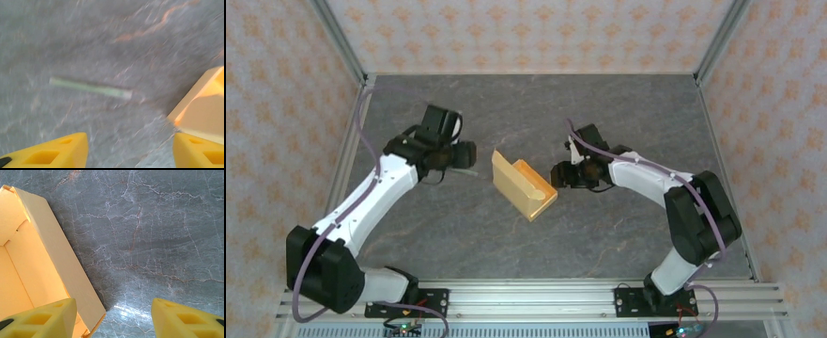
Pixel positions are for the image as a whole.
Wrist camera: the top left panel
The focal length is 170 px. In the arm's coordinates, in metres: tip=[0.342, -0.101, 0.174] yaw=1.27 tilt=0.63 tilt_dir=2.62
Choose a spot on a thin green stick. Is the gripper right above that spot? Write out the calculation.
Thin green stick: pixel (89, 87)
Where the gripper would land: (115, 118)
Offset right in the picture ≈ -0.038 m
Offset up in the picture ≈ 0.047 m
Picture right, in the arm's axes = (cos(yaw), sin(yaw)) = (cos(1.27), sin(1.27)) = (0.296, 0.955)
Picture up, in the arm's axes = (-sin(yaw), cos(yaw)) = (-0.955, 0.296)
Move = offset right × picture right + offset up × picture up = -0.038 × (0.296, 0.955) + 0.047 × (-0.955, 0.296) = (-0.056, -0.022) m
New position = tip + move = (0.342, -0.101) + (-0.056, -0.022) = (0.286, -0.123) m
Length of the move = √((-0.056)² + (-0.022)²) = 0.060 m
Lined up (within 0.02 m)? 0.060 ≥ 0.02, so no
